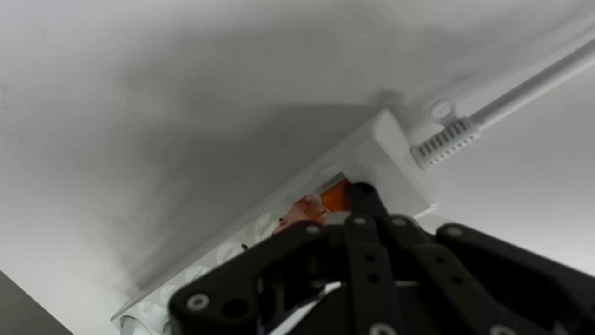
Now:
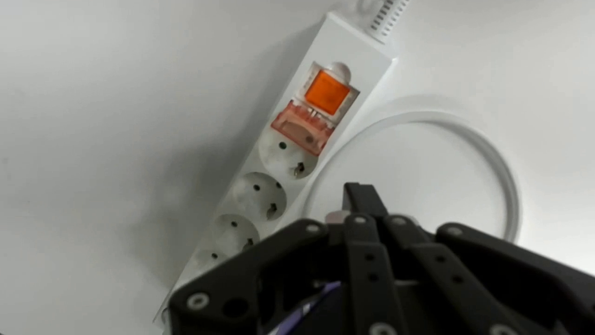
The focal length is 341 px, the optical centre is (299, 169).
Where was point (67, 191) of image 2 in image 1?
[68, 146]
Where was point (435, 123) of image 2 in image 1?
hidden
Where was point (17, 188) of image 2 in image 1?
[12, 117]
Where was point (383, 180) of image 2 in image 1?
hidden
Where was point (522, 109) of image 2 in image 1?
hidden
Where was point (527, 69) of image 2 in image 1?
out of view
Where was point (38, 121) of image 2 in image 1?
[56, 66]
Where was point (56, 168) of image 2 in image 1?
[62, 119]
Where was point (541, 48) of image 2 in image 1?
out of view
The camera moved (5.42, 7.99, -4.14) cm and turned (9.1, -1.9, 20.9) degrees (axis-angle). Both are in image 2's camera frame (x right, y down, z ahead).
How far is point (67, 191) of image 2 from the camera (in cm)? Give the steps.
Same point in image 1: (68, 146)
Lens distortion: small
Corrected for the turn = (68, 146) rotated by (-9.1, 1.9, -20.9) degrees = (96, 281)
Disparity in y = 281 - 191 = 90 px
Pixels from centre = 281 - 169 = 112 px
Depth = (focal length × move down - pixels from centre × move ahead) / disparity = (341 × 7.99 - 112 × (-4.14)) / 90 = (2724.59 - (-463.68)) / 90 = 3188.27 / 90 = 35.4 cm
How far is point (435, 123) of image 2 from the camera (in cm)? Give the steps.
Same point in image 1: hidden, so can't triangulate
Depth ≈ 23.6 cm
